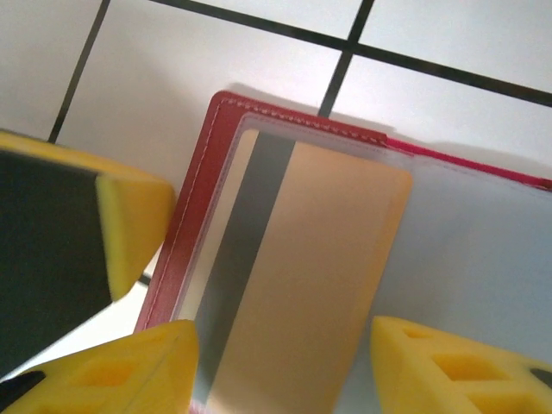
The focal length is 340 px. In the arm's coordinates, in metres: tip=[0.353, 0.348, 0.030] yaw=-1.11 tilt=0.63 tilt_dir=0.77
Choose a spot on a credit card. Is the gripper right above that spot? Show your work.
Credit card: pixel (318, 276)
Going straight down, the gripper lands at: (287, 332)
Error right in the picture ≈ 0.010 m
Error up in the picture ≈ 0.015 m
Picture right, in the arm's axes = (cos(yaw), sin(yaw)) = (cos(-1.11), sin(-1.11)) = (0.445, -0.896)
Picture up, in the arm's axes = (-sin(yaw), cos(yaw)) = (0.896, 0.445)
Move = error right * picture right + error up * picture up = 0.010 * (0.445, -0.896) + 0.015 * (0.896, 0.445) = (0.018, -0.002) m
Goal = tip + move = (0.353, 0.348) + (0.018, -0.002) = (0.371, 0.346) m
Length of the move = sqrt(0.018^2 + (-0.002)^2) = 0.018 m
Lined up (within 0.02 m)? 0.018 < 0.02, so yes
